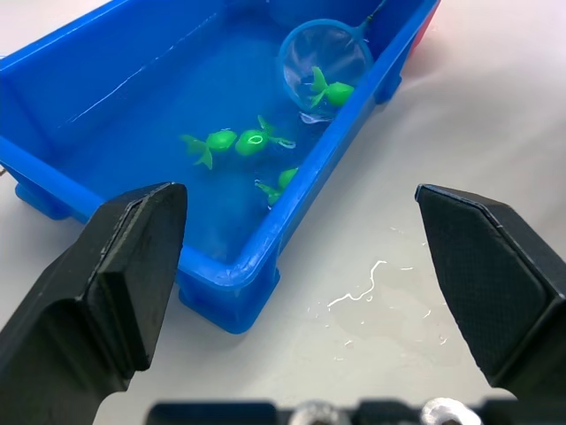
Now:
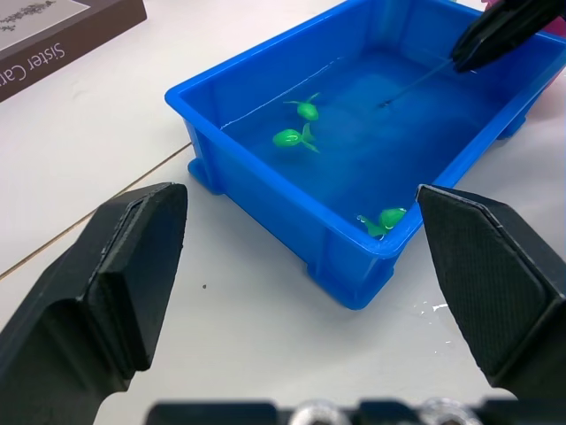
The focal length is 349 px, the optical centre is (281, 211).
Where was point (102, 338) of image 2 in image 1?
on the gripper
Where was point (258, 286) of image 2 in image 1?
hidden
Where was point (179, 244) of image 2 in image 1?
on the gripper
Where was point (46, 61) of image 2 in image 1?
out of view
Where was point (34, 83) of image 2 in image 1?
out of view
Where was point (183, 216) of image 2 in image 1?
on the gripper
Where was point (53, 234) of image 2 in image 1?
out of view
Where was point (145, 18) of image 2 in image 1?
out of view
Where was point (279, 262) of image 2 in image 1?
hidden
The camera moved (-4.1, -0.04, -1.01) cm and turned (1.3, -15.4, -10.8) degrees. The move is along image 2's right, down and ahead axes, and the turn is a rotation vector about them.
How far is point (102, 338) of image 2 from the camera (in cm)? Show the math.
Same point in image 1: it moves with the camera, so can't triangulate
Estimated depth ≈ 5.8 cm
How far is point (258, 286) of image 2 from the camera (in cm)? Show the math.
Same point in image 1: hidden, so can't triangulate
Estimated depth ≈ 23.2 cm
